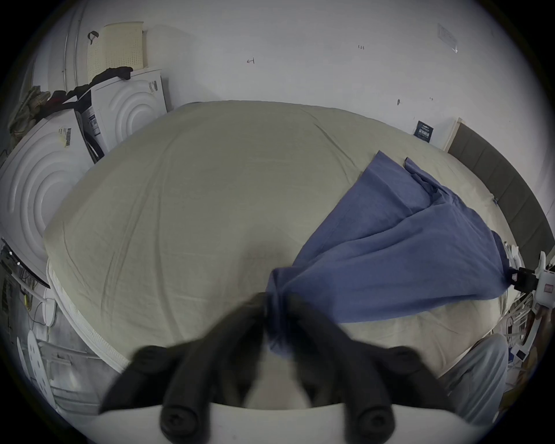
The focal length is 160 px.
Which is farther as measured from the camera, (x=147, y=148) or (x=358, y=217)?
(x=147, y=148)

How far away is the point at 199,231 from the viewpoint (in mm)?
197

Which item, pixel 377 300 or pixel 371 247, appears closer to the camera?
pixel 377 300

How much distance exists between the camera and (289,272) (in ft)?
0.54

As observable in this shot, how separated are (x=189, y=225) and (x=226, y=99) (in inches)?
42.68

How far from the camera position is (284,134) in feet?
1.28

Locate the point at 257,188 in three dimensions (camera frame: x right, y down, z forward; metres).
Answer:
(-0.031, -0.052, 0.248)

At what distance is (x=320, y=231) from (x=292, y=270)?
0.214 ft

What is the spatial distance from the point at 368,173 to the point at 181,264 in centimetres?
35.0

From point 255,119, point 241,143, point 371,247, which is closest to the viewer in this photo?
point 371,247

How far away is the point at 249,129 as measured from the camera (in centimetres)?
40.6

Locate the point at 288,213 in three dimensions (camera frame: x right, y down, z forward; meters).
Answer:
(0.014, -0.012, 0.219)

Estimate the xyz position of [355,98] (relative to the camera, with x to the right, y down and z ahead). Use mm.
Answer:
(489, -786, 766)

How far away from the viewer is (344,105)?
2.682 ft

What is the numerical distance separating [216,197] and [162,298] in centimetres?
15.7

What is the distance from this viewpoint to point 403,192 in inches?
10.57

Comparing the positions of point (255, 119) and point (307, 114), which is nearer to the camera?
point (255, 119)

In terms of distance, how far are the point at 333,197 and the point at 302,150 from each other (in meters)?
0.15

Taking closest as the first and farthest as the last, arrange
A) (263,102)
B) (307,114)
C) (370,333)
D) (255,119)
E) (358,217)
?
(370,333), (358,217), (255,119), (307,114), (263,102)

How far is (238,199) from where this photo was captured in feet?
0.76

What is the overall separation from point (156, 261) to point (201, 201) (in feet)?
0.36

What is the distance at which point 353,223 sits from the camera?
0.21 metres

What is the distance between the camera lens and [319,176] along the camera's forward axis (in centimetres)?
27.5
